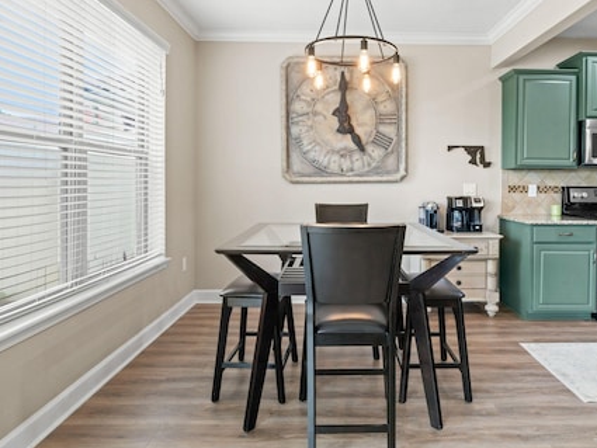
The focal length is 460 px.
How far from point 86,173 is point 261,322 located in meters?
1.28

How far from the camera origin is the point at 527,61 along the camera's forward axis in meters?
4.11

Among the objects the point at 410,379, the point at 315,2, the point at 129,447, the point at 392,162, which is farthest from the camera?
the point at 392,162

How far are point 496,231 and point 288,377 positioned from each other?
2.55 m

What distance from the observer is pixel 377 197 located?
4322 millimetres

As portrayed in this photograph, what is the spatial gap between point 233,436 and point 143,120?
7.27 ft

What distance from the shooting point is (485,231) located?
13.9 feet

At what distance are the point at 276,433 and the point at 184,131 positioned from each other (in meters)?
2.75

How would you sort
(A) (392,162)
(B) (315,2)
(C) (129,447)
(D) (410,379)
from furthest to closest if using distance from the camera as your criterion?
(A) (392,162), (B) (315,2), (D) (410,379), (C) (129,447)

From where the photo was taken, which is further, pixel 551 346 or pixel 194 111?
pixel 194 111

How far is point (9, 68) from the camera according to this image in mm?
1989

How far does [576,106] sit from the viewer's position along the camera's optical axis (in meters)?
3.79

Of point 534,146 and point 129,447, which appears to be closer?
point 129,447

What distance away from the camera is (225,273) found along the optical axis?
14.8 ft

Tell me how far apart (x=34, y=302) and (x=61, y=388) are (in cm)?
49

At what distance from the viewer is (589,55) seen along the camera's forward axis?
12.0 ft

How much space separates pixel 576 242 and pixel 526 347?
3.75 feet

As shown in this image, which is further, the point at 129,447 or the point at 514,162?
the point at 514,162

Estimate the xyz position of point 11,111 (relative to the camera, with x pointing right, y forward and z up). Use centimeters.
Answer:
(-117, 202, 47)

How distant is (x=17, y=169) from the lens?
2.07 meters

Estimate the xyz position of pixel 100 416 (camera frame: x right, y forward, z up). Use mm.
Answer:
(-961, 2446, -942)

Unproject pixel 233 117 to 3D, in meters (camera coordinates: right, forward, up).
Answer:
(-0.60, 4.41, 1.02)

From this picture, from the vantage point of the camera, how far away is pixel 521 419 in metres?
2.22
